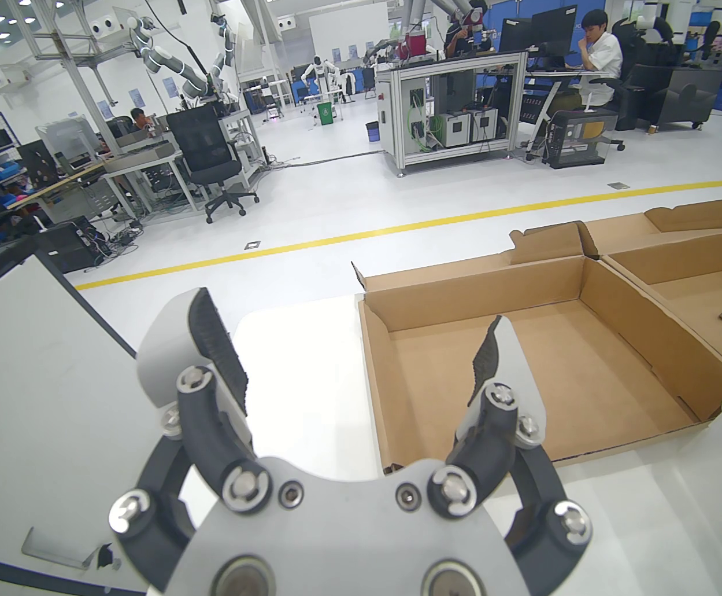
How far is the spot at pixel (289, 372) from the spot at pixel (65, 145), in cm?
~420.2 cm
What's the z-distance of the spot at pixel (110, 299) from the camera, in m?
~1.985 m
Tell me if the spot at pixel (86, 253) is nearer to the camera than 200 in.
yes
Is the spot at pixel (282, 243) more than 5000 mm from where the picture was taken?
no
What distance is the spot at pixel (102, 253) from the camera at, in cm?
~257.4 cm
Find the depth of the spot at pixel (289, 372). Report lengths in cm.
~38.4 cm
